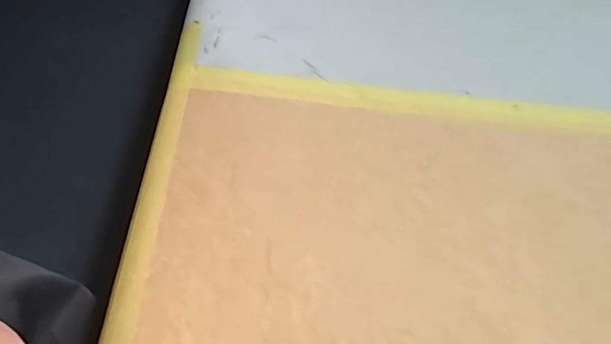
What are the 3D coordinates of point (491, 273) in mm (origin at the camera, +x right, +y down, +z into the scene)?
(87, 48, 293)

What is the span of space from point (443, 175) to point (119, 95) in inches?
75.35

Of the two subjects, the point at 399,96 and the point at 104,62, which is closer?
the point at 399,96

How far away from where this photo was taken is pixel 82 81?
200.5 cm

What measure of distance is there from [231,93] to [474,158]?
0.149 metres

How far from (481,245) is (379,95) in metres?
0.115

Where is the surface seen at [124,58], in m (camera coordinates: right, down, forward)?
(-0.700, -0.440, 1.988)

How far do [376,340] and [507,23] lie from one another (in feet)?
1.545

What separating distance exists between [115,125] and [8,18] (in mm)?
580

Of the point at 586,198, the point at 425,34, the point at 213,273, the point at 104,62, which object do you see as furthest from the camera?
the point at 104,62

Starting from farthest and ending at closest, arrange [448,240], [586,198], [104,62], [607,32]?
[104,62] → [607,32] → [586,198] → [448,240]

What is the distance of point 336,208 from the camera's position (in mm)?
300

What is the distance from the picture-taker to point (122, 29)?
1947mm

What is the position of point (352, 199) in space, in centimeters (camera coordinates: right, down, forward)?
(2.3, 1.4, 30.7)

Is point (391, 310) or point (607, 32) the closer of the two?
point (391, 310)

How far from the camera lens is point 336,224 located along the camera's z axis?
0.965 feet

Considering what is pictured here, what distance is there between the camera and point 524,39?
2.068 feet

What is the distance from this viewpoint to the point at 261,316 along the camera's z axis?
25.1 cm

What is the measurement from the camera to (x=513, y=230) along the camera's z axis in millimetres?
314

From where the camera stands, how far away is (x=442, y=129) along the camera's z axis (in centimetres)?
35.8

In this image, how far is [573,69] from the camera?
2.110ft

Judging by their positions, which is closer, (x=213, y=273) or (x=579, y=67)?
(x=213, y=273)

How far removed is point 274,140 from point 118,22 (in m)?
1.839
